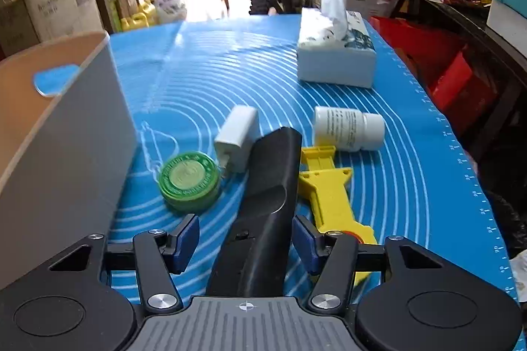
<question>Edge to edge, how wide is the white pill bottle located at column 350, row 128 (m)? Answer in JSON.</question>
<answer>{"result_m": 0.037}</answer>
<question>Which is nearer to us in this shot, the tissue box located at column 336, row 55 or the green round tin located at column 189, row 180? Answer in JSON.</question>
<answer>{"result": "green round tin"}</answer>
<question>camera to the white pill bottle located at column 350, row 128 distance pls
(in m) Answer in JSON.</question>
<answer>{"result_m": 0.215}</answer>
